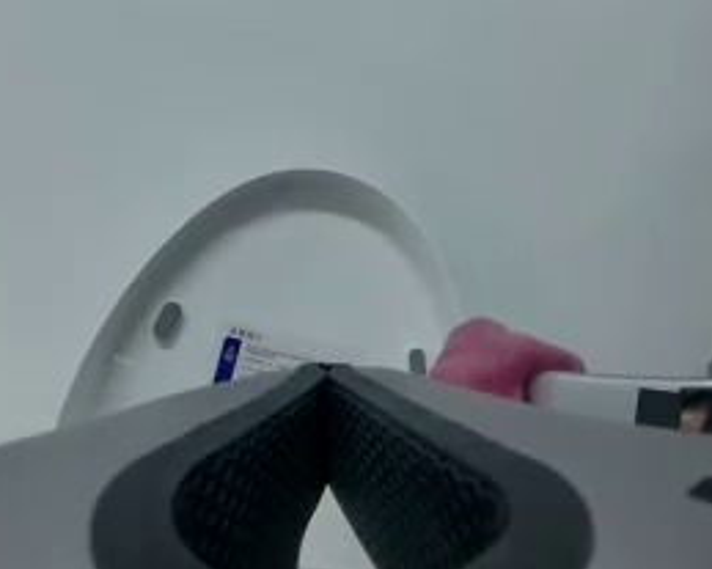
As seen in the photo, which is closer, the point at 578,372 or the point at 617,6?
the point at 578,372

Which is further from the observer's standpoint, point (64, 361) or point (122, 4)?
point (64, 361)

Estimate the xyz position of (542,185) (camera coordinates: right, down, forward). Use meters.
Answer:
(0.287, -0.139, 0.595)

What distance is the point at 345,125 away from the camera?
1.750ft

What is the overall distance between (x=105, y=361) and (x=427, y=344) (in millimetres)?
334

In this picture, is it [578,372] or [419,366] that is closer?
[578,372]

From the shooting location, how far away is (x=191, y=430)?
0.081 m

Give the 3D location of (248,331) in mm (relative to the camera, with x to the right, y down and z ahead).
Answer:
(-108, 50, 426)

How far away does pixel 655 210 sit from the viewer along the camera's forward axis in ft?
2.097

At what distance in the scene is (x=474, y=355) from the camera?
23.9 centimetres

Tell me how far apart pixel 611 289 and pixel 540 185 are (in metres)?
0.227

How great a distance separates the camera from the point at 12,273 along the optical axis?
499mm

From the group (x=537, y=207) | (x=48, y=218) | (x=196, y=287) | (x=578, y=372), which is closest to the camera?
(x=578, y=372)

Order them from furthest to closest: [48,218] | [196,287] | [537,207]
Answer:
1. [537,207]
2. [48,218]
3. [196,287]

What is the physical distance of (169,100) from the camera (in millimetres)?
491

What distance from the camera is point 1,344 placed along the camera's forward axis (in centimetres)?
51.6

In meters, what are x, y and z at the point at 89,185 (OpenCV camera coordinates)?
(-0.370, -0.121, 0.498)

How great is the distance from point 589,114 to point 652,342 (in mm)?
431

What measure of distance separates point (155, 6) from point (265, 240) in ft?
1.269

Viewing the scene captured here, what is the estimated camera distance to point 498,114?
1.832 ft

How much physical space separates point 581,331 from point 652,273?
0.174m

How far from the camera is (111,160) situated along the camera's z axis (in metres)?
0.496

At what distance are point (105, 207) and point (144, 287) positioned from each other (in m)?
0.218
